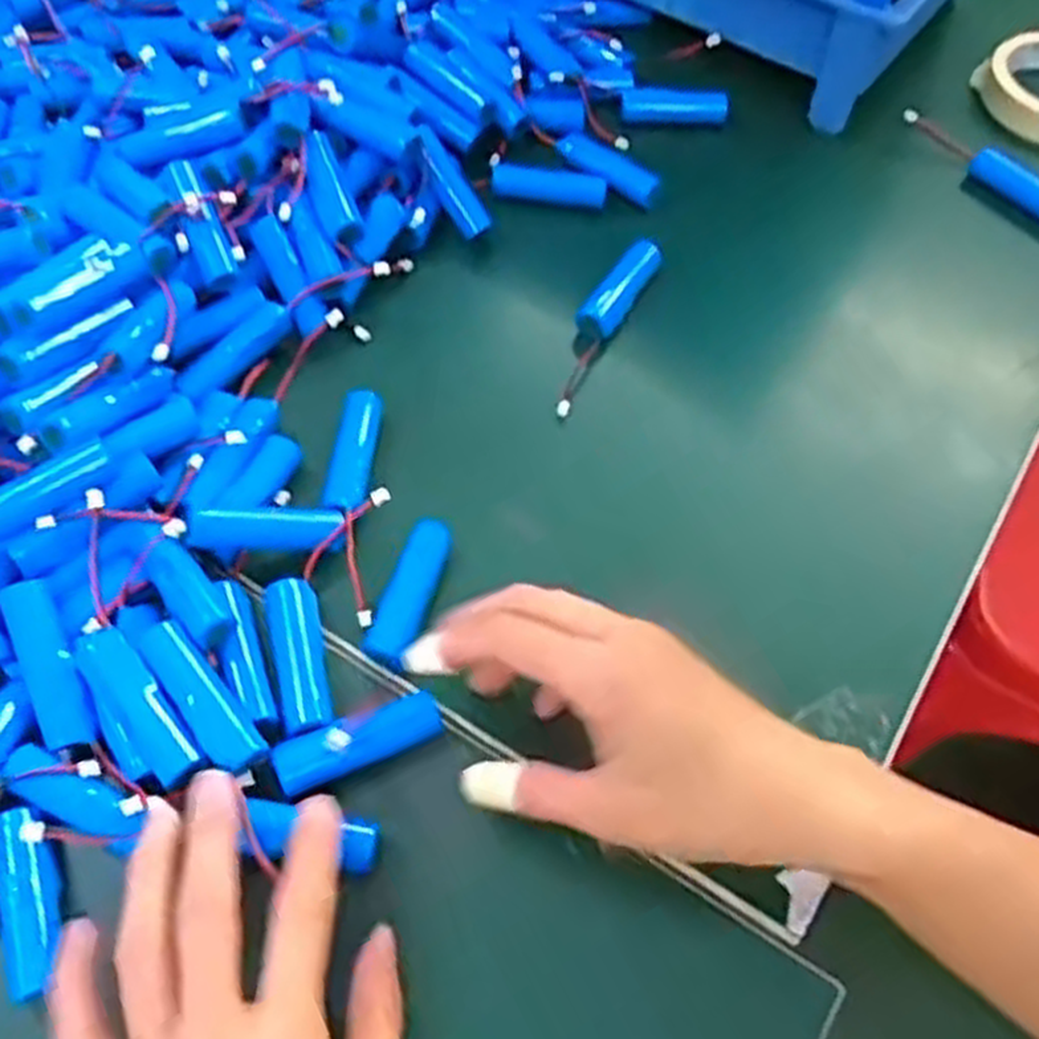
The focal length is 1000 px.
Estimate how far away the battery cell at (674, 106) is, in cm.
63.3
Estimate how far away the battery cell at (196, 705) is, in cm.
39.4
